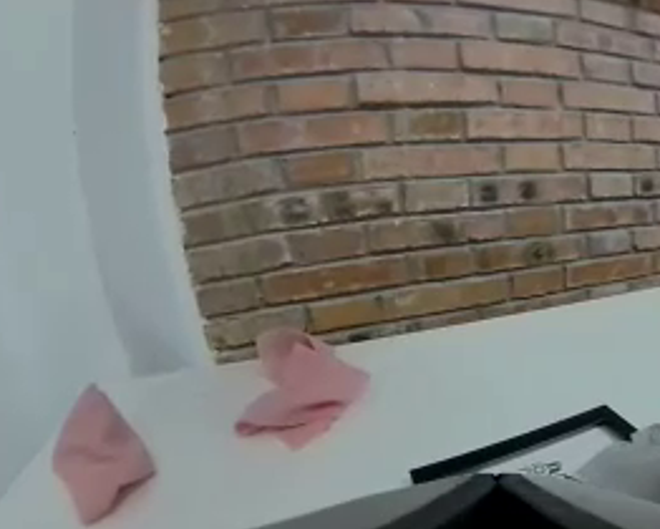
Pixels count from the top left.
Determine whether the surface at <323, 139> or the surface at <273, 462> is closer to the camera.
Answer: The surface at <273, 462>.
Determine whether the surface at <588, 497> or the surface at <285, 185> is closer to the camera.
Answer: The surface at <588, 497>.
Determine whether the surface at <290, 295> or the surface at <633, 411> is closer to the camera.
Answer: The surface at <633, 411>.
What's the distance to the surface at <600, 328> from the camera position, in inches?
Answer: 13.5 in.
